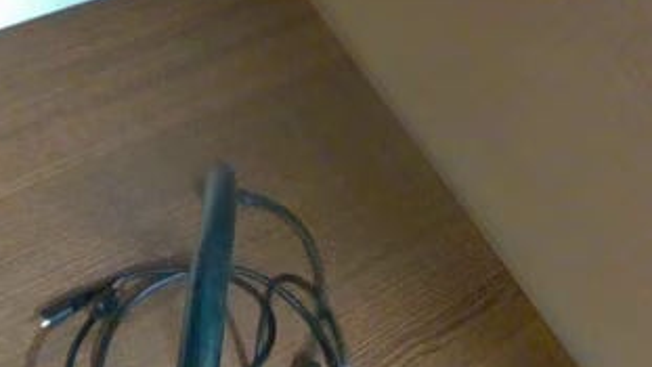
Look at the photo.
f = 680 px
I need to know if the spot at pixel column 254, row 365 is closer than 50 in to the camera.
Yes

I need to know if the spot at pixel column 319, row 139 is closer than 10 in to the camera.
No

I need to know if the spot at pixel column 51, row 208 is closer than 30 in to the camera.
Yes

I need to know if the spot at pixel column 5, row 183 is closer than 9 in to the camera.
No

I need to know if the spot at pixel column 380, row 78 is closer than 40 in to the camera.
Yes

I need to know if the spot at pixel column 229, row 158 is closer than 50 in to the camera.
Yes

